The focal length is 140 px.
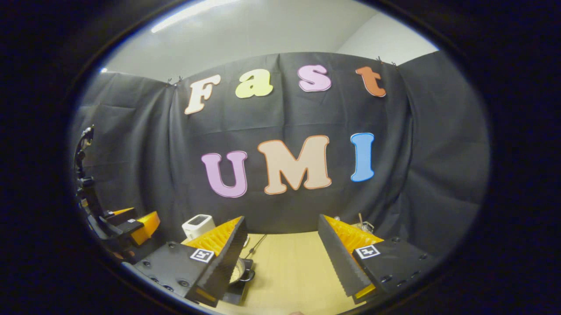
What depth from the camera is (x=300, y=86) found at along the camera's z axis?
2.359ft

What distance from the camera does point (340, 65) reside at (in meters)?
0.70

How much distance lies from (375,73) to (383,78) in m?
0.09

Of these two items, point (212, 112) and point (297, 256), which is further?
point (212, 112)

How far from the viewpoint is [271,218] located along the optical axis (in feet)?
2.48

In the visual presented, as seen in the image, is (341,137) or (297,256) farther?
(341,137)

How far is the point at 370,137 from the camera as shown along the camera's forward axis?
71.4 cm

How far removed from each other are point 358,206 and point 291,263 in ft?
1.78

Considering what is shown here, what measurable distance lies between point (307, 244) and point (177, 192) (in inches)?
32.98

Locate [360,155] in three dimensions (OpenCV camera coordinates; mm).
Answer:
(461, -37, 722)

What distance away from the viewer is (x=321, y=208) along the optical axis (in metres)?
0.75

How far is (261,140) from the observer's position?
0.72 metres

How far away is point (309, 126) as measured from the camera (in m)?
0.73

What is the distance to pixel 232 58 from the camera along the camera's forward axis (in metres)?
0.76

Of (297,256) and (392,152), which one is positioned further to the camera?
(392,152)

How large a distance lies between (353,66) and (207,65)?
1.10m

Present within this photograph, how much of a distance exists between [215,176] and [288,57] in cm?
99.4

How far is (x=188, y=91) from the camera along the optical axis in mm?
693

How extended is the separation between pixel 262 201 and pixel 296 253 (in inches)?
15.03

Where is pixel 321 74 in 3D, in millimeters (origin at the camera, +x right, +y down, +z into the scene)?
(268, -646, 726)

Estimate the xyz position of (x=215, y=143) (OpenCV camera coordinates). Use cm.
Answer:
(-34.9, -10.7, 69.5)
